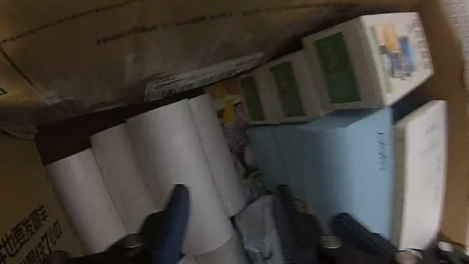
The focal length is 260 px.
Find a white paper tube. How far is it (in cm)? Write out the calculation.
Location: (166, 140)
Opposite edges: (150, 191), (211, 170)
Size in pixels = √((211 - 150)² + (191 - 170)²) = 65 px
Physical size ≈ 4.8 cm
Depth = focal length · physical size / size in pixels = 260 · 4.8 / 65 = 19.2 cm
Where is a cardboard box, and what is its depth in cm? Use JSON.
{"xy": [366, 61], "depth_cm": 11.4}
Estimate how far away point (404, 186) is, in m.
0.143
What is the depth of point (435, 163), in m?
0.159
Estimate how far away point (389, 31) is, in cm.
11.9
